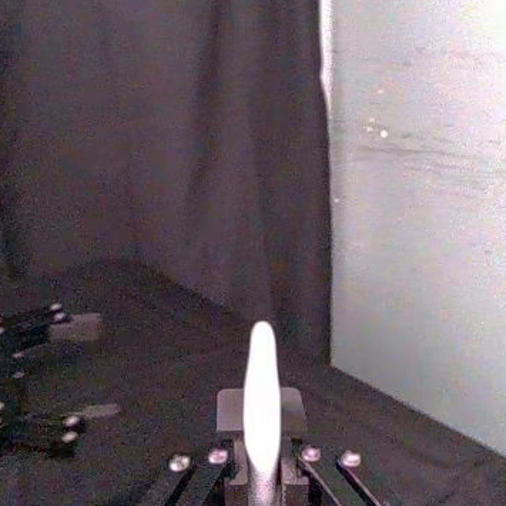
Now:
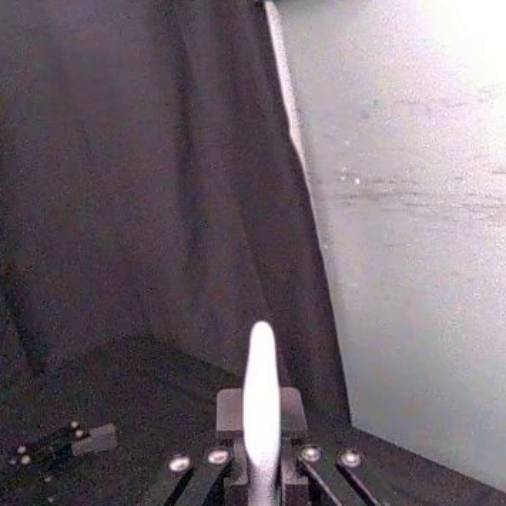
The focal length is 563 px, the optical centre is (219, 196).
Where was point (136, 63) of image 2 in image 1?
out of view
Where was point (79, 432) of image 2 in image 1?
[59, 315]
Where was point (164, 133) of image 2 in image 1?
[190, 49]
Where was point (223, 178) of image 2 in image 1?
[242, 109]
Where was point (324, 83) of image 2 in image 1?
[368, 23]
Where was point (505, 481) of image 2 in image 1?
hidden
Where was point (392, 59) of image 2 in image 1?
[449, 3]
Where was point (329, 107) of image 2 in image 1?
[369, 51]
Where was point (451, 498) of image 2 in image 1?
[449, 454]
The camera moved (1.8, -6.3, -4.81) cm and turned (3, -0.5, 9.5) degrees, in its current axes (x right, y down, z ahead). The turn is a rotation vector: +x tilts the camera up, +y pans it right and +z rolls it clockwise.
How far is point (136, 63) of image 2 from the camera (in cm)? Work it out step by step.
Same point in image 1: out of view, so can't triangulate
Depth by eye ≈ 83.8 cm
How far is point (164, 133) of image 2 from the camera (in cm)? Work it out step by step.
Same point in image 1: (190, 49)
Lens distortion: small
With the camera's turn undone = (190, 49) rotated by (-3, 0.5, -9.5) degrees = (174, 86)
Shift in y = 86 − 133 = -47 px
Pixels from centre = 86 − 196 = -110 px
Depth = (focal length × move down − pixels from centre × move ahead) / shift = (563 × (-6.3) − (-110) × (-4.81)) / (-47) = (-3546.9 − 529.1) / (-47) = -4076 / (-47) = 86.7 cm
